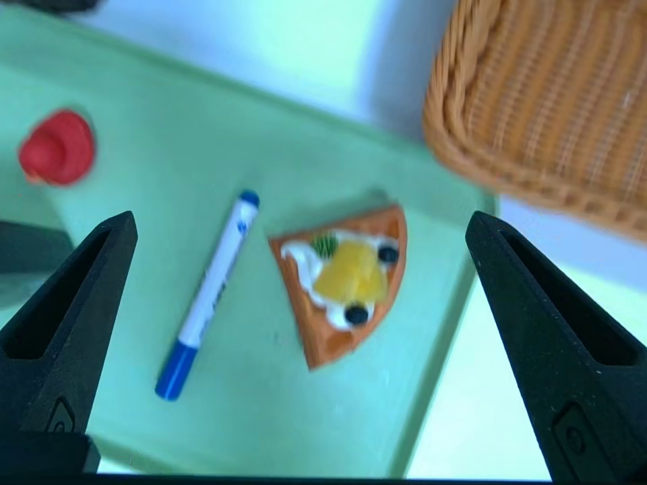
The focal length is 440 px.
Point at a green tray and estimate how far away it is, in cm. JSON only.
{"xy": [203, 139], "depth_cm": 30.3}
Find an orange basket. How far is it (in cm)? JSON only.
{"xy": [557, 110], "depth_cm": 29.1}
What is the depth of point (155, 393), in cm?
28.6
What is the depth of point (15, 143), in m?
0.308
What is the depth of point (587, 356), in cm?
7.3
